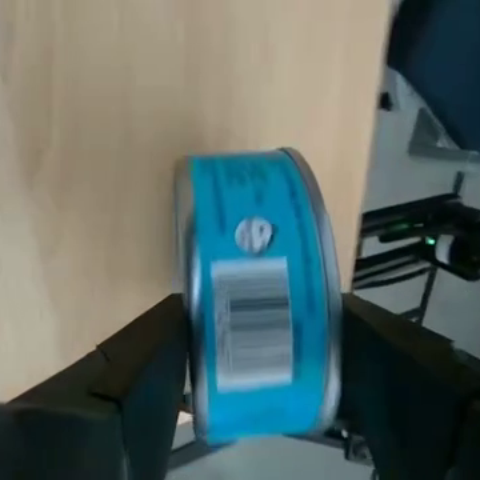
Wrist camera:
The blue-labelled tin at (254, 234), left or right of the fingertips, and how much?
left 0.003 metres
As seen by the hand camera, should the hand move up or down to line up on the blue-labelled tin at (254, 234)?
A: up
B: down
A
